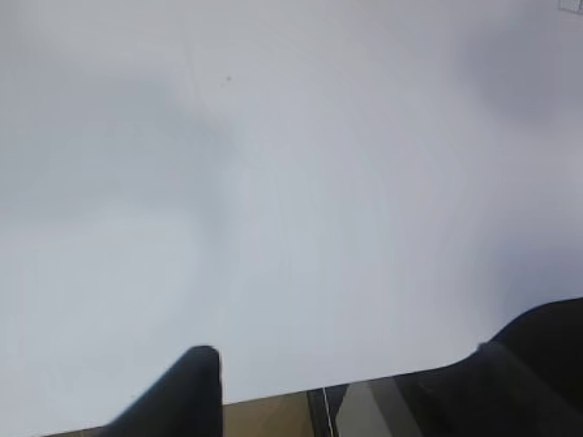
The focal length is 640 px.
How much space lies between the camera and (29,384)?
0.330 m

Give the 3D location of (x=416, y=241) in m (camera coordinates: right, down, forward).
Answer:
(0.064, 0.012, 0.326)

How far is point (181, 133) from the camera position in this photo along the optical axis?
320mm

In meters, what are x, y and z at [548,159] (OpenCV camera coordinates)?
(0.132, -0.030, 0.323)

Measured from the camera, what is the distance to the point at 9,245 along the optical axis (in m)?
0.323

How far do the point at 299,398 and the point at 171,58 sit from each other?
0.869m

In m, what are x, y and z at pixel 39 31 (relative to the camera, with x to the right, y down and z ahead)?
(-0.119, -0.088, 0.316)

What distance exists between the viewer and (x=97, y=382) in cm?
33.0

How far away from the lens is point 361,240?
32.5 cm

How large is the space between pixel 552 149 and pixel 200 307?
0.197 m

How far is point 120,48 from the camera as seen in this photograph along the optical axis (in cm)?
31.7

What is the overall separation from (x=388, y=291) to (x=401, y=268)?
14 mm

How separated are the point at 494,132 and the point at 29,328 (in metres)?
0.252

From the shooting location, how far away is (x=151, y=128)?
320 mm

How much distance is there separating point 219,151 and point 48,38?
9.5 centimetres

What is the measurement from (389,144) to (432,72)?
42mm

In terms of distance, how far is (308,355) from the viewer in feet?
1.082

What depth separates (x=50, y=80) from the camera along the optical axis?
317 millimetres
